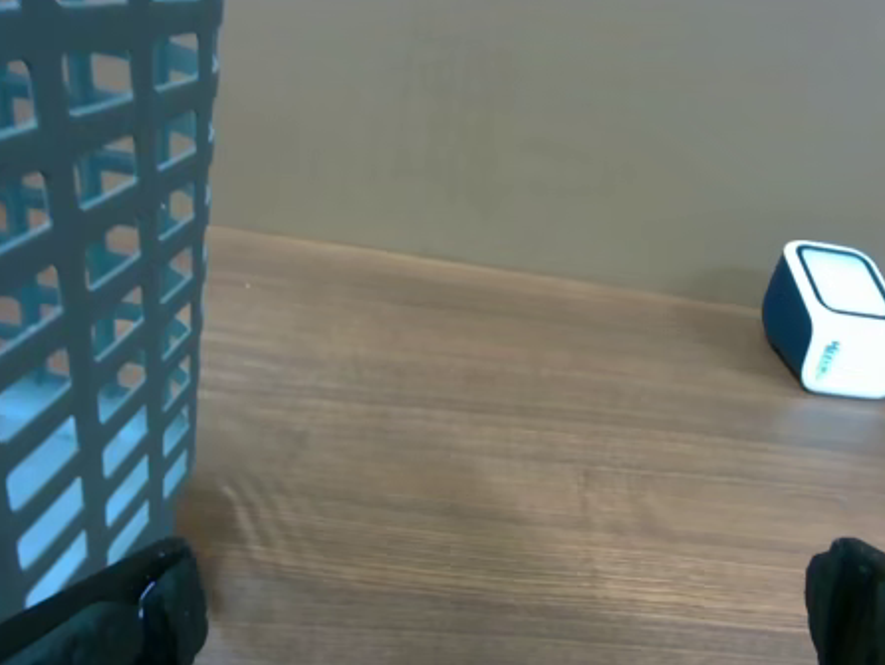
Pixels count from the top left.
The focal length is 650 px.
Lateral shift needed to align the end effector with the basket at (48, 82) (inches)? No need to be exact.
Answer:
4 in left
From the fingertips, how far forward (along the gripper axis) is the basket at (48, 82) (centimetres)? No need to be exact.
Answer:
7 cm
